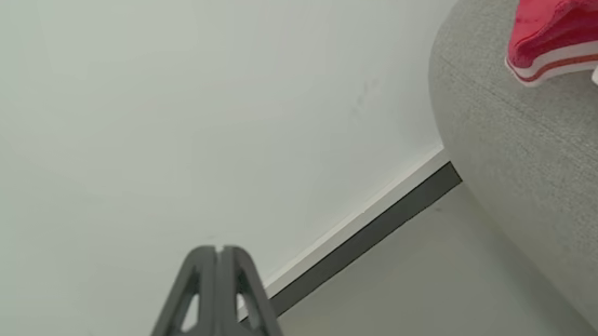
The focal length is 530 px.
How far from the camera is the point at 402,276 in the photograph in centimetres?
75.8

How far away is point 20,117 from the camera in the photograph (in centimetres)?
63.5

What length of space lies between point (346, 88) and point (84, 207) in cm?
39.0

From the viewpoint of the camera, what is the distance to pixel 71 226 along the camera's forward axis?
2.339 feet

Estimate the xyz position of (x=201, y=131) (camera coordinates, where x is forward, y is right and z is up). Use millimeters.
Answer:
(689, -129, 48)

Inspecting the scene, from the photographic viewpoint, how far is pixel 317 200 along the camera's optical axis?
768 millimetres

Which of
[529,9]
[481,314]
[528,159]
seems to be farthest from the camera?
[481,314]

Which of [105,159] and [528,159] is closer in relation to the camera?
[528,159]

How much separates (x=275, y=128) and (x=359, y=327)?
0.30m

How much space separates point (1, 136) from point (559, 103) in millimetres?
619

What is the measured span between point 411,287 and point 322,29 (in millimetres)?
359

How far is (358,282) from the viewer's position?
805mm

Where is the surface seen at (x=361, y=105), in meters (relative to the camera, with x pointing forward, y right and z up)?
(0.718, 0.078, 0.080)

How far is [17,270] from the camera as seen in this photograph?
2.387ft

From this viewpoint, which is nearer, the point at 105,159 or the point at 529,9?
the point at 529,9

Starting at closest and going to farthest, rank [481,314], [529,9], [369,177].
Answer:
[529,9]
[481,314]
[369,177]

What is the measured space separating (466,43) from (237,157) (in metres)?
0.38

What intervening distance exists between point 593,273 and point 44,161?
0.62 metres

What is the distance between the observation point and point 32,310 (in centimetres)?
76.3

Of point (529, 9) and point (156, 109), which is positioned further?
point (156, 109)

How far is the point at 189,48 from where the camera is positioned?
642 millimetres

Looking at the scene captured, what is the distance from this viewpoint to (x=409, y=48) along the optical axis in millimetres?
696

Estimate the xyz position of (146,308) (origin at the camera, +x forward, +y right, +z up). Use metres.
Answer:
(0.800, -0.244, -0.223)
